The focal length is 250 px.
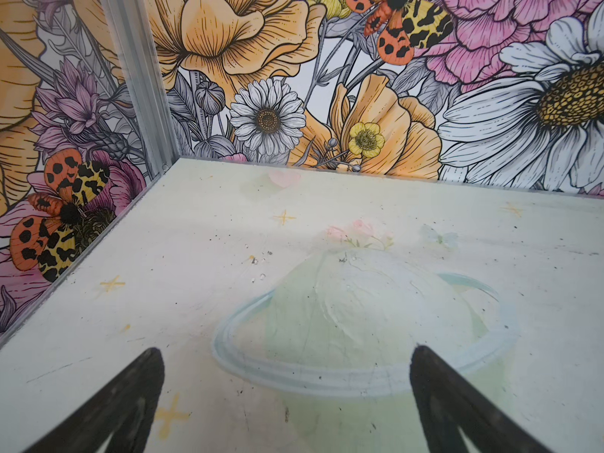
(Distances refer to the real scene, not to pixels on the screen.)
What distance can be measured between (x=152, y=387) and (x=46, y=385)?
170 mm

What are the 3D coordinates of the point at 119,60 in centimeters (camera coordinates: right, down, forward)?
(-26.3, -22.3, 34.4)

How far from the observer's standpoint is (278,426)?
6.83 inches

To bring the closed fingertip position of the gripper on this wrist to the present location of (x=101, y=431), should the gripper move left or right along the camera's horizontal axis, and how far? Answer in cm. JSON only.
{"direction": "left", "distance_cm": 4.4}

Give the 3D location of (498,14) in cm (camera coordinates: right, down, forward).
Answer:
(24.3, -24.6, 32.2)

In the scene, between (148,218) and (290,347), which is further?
(148,218)

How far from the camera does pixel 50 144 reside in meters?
0.265

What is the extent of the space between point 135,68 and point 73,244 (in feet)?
0.819

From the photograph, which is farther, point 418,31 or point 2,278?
point 418,31

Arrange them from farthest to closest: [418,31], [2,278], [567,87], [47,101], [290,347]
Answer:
[567,87] > [418,31] > [47,101] > [2,278] > [290,347]

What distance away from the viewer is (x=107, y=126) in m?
0.338

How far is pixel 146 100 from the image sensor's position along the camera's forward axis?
38.8 cm

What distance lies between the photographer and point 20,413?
164 mm

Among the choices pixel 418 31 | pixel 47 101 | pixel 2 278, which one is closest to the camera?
pixel 2 278

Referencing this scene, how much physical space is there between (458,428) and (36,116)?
1.309 feet

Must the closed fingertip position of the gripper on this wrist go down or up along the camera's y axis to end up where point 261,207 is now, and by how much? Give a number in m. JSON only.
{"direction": "up", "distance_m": 0.072}

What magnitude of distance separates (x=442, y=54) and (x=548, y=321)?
12.53 inches

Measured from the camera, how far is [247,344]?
0.690 ft

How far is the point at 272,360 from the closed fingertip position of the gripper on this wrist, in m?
0.120

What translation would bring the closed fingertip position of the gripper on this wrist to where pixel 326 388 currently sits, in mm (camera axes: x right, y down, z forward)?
(23, 64, 97)

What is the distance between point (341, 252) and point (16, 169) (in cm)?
34.2

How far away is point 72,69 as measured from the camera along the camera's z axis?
279 millimetres

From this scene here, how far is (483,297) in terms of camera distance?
0.862 feet

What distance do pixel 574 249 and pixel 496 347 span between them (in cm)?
20.3

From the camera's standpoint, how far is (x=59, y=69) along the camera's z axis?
0.263 metres

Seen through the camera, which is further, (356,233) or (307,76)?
(307,76)

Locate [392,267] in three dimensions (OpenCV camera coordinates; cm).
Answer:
(9.6, 4.1, 28.4)
